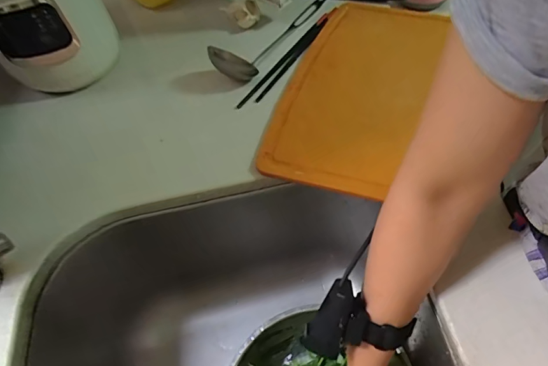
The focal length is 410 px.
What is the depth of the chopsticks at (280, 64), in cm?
61.0
